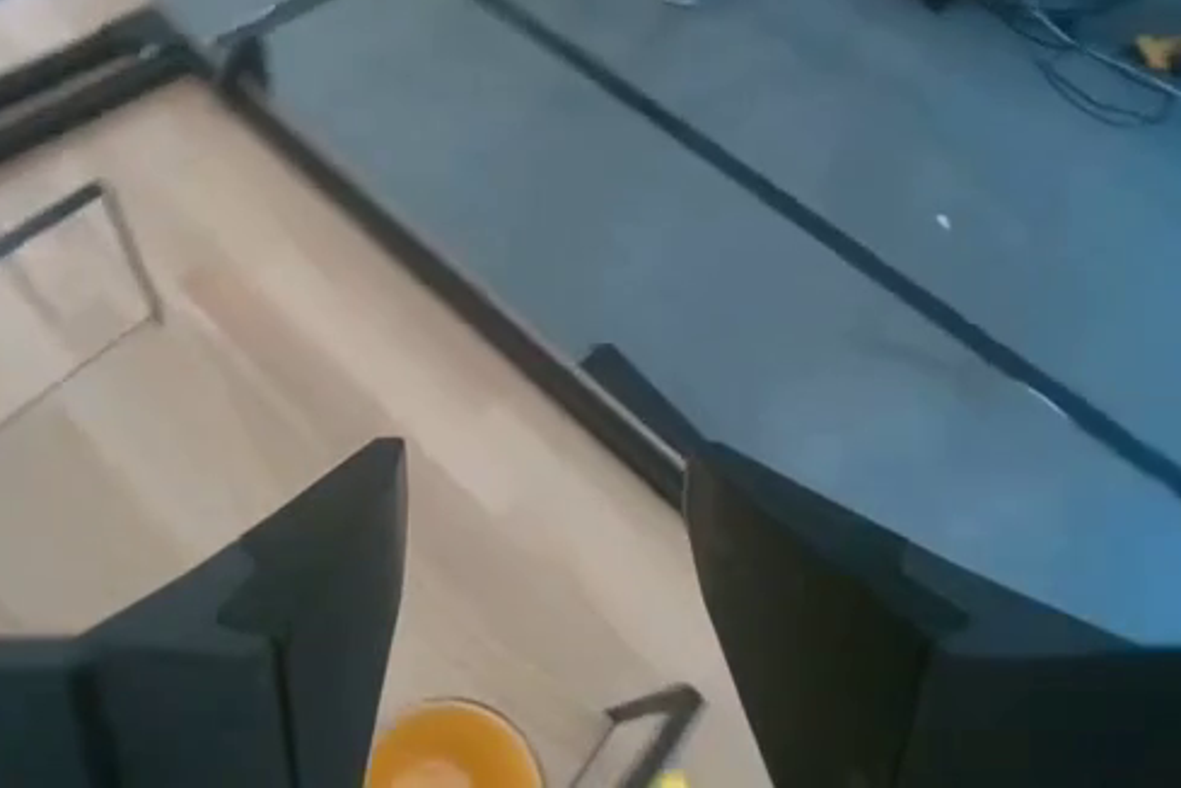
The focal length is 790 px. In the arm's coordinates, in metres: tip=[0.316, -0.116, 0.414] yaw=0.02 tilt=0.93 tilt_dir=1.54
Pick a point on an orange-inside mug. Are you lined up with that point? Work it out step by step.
Orange-inside mug: at (452, 748)
Going straight down, the gripper lands at: (461, 751)
Gap right in the picture ~ -0.004 m
Gap up in the picture ~ 0.004 m
Picture right, in the arm's axes = (cos(yaw), sin(yaw)) = (cos(0.02), sin(0.02)) = (1.000, 0.020)
Picture up, in the arm's axes = (-sin(yaw), cos(yaw)) = (-0.020, 1.000)
Move = gap right * picture right + gap up * picture up = -0.004 * (1.000, 0.020) + 0.004 * (-0.020, 1.000) = (-0.004, 0.004) m
New position = tip + move = (0.316, -0.116) + (-0.004, 0.004) = (0.312, -0.112) m
Length of the move = sqrt((-0.004)**2 + 0.004**2) = 0.006 m
Lined up (within 0.02 m)? 0.006 < 0.02, so yes
